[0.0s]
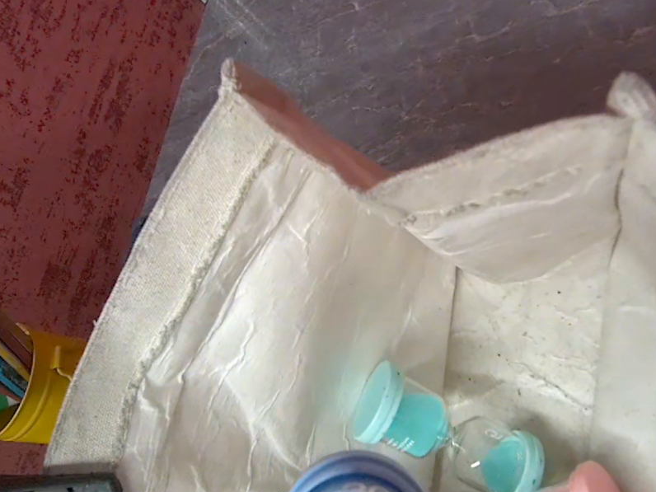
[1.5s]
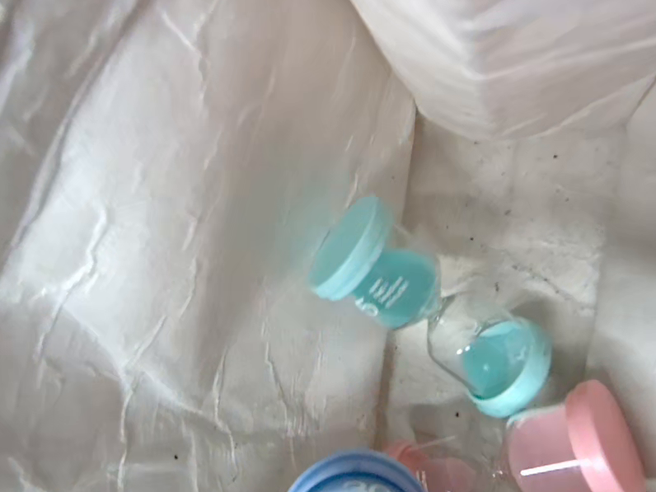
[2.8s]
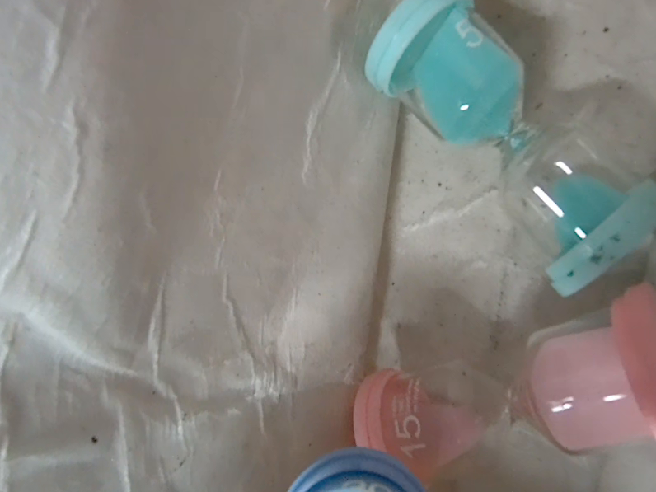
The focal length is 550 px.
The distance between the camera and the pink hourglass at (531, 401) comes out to 17.7 centimeters.
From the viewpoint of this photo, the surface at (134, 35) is 10.9 centimeters away.
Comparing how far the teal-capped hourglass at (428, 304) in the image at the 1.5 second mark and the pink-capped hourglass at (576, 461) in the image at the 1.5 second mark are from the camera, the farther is the teal-capped hourglass.
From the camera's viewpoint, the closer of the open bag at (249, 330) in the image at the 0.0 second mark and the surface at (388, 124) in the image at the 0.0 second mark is the open bag at (249, 330) in the image at the 0.0 second mark.
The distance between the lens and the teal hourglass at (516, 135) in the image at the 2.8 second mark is 20.0 centimeters.
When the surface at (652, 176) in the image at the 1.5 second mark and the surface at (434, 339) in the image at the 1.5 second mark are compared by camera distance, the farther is the surface at (434, 339) in the image at the 1.5 second mark.
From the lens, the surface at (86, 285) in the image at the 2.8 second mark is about 12.7 centimeters away.
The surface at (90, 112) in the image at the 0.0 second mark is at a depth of 66.8 centimeters.
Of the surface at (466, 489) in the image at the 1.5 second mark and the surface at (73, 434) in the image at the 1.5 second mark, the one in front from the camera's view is the surface at (73, 434) in the image at the 1.5 second mark.
